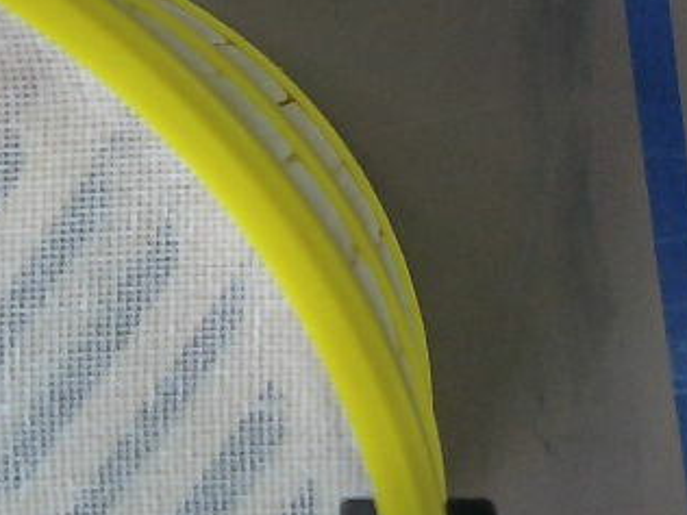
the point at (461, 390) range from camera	24.4 cm
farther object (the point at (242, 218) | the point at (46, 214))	the point at (46, 214)
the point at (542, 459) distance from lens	24.6 cm
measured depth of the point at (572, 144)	23.2 cm
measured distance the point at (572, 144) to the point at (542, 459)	7.6 cm
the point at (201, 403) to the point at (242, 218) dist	4.5 cm
